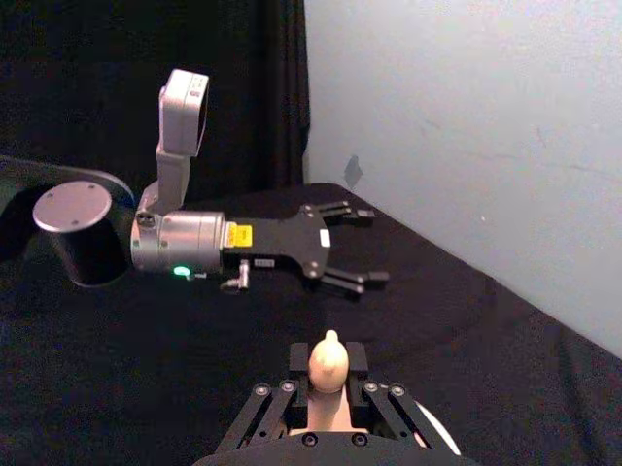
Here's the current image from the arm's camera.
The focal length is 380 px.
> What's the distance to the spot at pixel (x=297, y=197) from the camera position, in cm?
79.5 centimetres
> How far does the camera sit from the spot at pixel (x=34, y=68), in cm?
71.0 centimetres
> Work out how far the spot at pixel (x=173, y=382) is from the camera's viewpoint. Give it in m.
0.361 metres
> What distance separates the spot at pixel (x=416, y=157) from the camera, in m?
0.627 metres
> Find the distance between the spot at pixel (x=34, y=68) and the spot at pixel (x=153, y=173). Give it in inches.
11.2 inches
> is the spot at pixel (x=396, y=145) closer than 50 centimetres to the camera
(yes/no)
no
